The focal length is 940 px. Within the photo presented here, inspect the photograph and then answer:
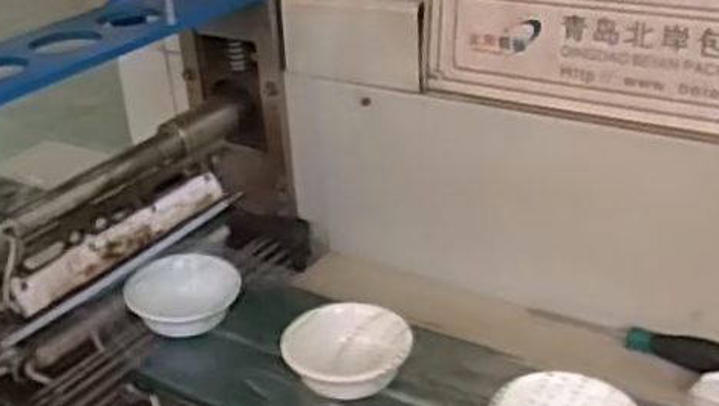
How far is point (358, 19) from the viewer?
0.994 meters

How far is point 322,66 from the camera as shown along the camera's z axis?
1.048 m

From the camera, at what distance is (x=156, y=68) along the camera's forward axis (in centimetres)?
119.6

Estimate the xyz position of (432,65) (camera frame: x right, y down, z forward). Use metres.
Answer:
(0.075, -0.143, 0.967)

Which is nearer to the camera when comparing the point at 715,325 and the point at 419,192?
the point at 715,325

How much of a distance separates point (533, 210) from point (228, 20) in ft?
1.342

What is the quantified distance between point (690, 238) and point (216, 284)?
17.74 inches

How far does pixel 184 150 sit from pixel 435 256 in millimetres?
307

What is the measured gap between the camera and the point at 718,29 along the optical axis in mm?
807

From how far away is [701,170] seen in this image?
0.856 metres

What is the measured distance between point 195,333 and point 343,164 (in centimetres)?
28.7

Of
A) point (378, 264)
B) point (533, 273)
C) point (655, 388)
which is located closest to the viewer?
point (655, 388)

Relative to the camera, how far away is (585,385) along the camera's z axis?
76.4 cm

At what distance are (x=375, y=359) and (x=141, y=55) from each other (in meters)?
0.584

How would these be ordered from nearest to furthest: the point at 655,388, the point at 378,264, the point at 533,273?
the point at 655,388 → the point at 533,273 → the point at 378,264

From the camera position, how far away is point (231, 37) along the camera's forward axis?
3.549 ft

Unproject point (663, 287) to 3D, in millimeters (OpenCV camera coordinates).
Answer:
(284, 78, 901)

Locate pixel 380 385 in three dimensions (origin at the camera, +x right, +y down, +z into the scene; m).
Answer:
(0.017, 0.152, 0.798)

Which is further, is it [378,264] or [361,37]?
[378,264]

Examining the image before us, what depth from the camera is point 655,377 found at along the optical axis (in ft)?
2.891

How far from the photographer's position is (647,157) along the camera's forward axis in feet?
2.878

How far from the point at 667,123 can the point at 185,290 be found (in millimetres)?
480

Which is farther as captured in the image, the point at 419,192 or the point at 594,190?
the point at 419,192
